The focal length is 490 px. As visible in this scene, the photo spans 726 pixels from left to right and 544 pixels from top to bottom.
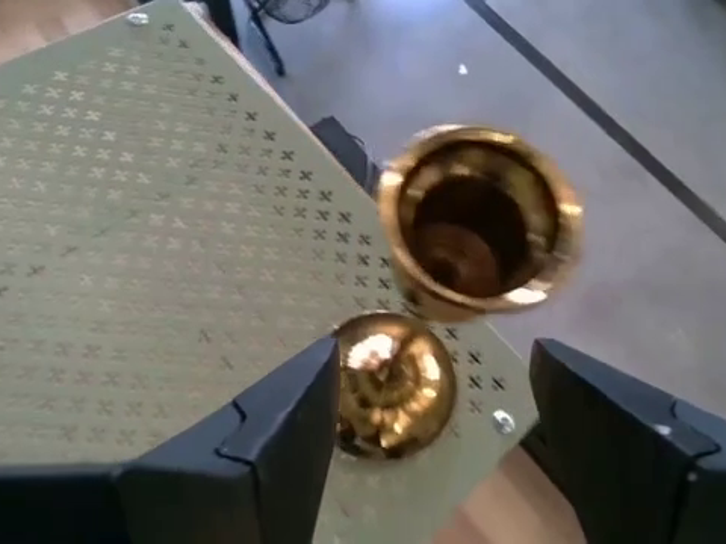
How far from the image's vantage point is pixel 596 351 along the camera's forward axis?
1.33m

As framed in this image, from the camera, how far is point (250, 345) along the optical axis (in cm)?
22.1

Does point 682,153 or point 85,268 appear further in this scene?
point 682,153

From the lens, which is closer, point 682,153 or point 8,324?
point 8,324

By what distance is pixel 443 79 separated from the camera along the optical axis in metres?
1.64

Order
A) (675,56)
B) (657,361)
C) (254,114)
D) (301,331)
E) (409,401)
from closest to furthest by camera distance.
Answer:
(409,401) → (301,331) → (254,114) → (657,361) → (675,56)

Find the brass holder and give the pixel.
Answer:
(477,219)

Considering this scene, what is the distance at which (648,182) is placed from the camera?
156.8 centimetres

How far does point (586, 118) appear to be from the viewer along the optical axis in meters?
1.64

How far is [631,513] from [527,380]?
162mm

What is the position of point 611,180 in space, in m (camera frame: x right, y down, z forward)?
(0.823, -0.303, 1.555)

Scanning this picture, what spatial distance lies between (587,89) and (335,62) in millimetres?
901

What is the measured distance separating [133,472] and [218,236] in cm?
21.2

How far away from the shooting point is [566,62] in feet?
5.70

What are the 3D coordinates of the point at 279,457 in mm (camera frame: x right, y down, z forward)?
(-11, 25, 66)

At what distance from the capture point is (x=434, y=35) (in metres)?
1.72

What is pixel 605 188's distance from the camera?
1.54 meters

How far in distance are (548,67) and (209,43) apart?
173.8 cm
